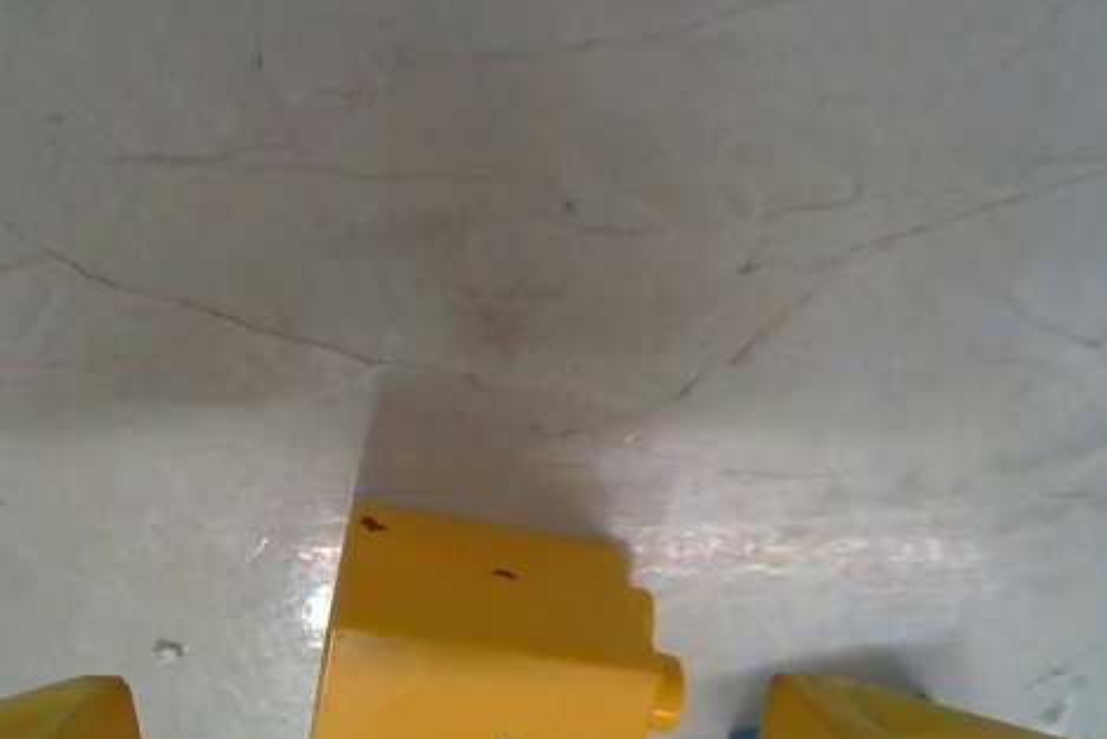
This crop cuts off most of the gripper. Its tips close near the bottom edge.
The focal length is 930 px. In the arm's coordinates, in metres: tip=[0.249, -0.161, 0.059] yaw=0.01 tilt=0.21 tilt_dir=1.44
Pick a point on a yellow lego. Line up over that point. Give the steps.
Yellow lego: pixel (489, 692)
Where the gripper would land: (443, 667)
Error right in the picture: about 0.005 m
Error up in the picture: about -0.003 m
Picture right, in the arm's axes = (cos(yaw), sin(yaw)) = (cos(0.01), sin(0.01)) = (1.000, 0.010)
Picture up, in the arm's axes = (-sin(yaw), cos(yaw)) = (-0.010, 1.000)
Move = error right * picture right + error up * picture up = 0.005 * (1.000, 0.010) + (-0.003) * (-0.010, 1.000) = (0.005, -0.003) m
Goal = tip + move = (0.249, -0.161) + (0.005, -0.003) = (0.254, -0.164) m
Length of the move = sqrt(0.005^2 + (-0.003)^2) = 0.006 m
Already lined up (within 0.02 m)? 0.006 < 0.02, so yes
